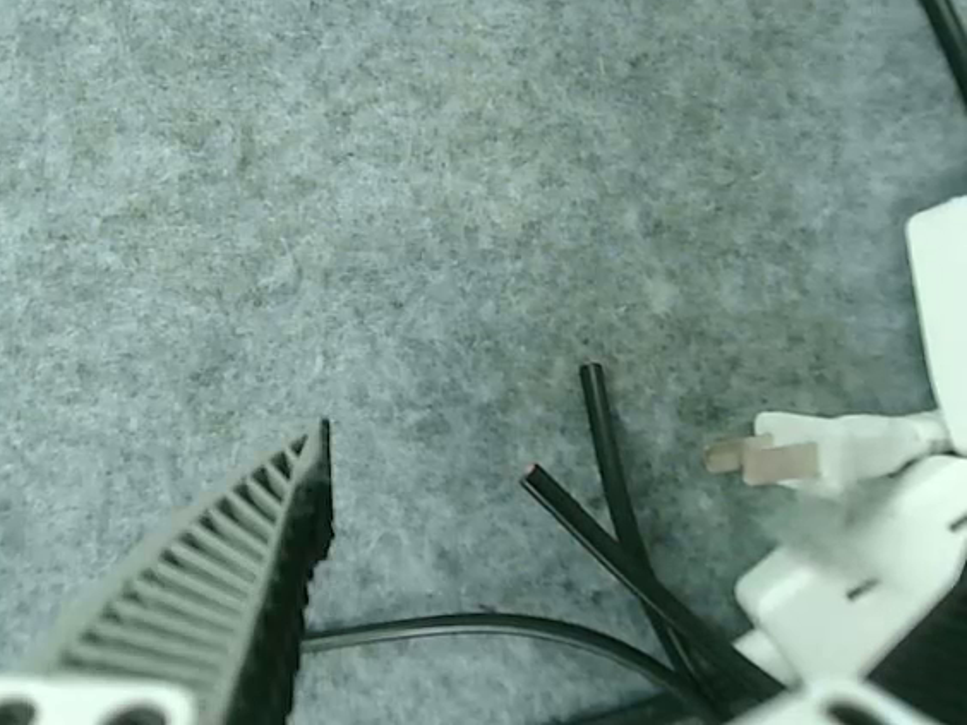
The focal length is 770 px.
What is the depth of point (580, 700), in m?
0.152
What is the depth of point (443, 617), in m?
0.154
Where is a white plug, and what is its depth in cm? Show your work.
Pixel: (847, 443)
Endpoints: (707, 456), (930, 454)
Span in the image = sqrt((930 - 707)^2 + (456 - 454)^2) = 223 px
Physical span: about 4.0 cm
Distance = focal length * physical span / span in the image = 770 * 4.0 / 223 = 13.8 cm
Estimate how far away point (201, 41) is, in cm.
17.8
